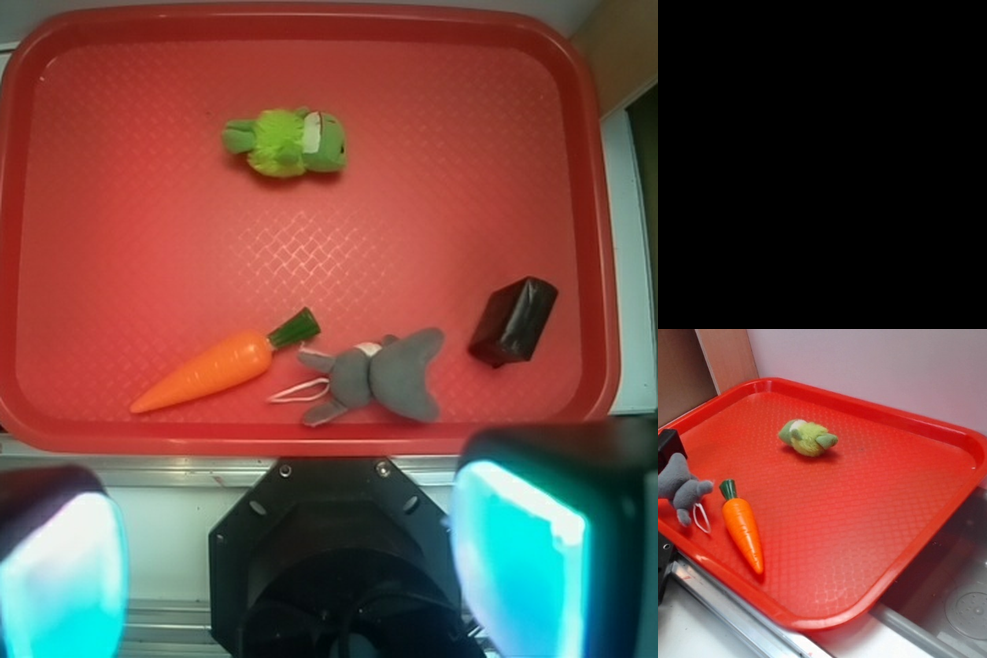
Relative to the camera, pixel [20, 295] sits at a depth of 278mm.
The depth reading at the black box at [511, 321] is 262mm.
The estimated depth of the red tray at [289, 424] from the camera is 285mm.
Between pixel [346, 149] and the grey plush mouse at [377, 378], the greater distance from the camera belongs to pixel [346, 149].
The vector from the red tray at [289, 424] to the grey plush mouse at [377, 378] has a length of 69mm.
